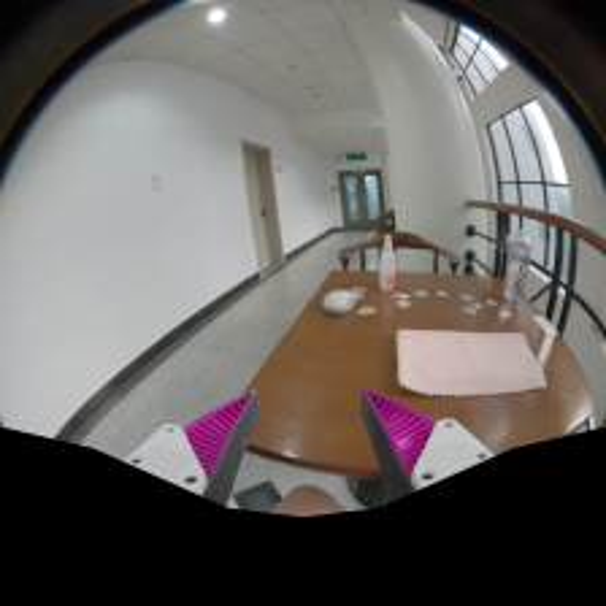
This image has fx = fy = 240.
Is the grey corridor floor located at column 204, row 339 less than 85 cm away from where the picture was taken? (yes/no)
no
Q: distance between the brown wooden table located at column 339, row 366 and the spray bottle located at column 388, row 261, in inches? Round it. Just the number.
14
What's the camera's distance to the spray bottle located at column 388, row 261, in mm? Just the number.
608
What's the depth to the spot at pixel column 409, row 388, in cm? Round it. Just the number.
29
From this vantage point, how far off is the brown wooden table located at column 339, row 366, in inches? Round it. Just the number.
15
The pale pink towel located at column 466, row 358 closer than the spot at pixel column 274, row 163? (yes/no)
yes
